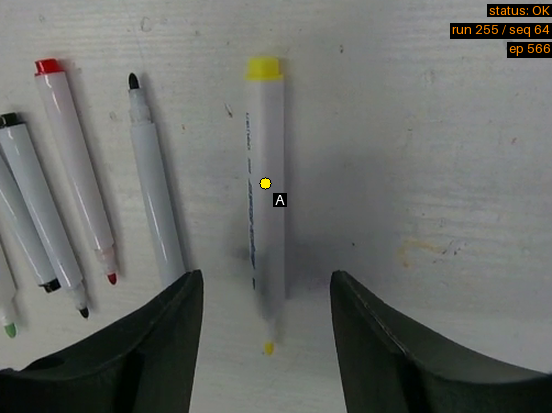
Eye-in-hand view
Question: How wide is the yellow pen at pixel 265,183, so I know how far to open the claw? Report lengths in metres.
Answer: 0.013 m wide.

